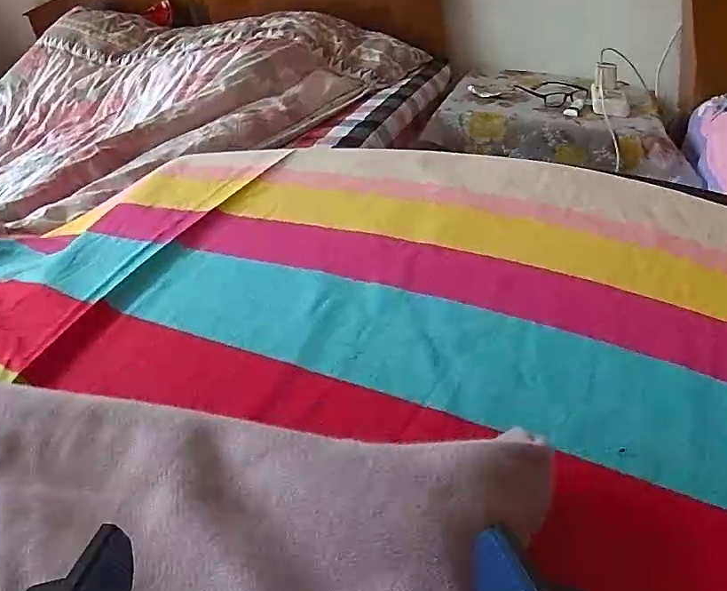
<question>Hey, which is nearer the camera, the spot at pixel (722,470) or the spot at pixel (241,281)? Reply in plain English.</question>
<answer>The spot at pixel (722,470), I think.</answer>
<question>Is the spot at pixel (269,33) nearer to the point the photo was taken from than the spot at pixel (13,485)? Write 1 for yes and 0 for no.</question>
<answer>0</answer>
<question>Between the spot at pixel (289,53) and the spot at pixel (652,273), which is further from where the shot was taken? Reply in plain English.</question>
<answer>the spot at pixel (289,53)</answer>
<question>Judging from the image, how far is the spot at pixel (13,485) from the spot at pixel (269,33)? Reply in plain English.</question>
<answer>Around 125.6 cm, point to point.</answer>
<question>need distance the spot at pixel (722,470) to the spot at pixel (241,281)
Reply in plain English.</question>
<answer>~24.2 cm</answer>
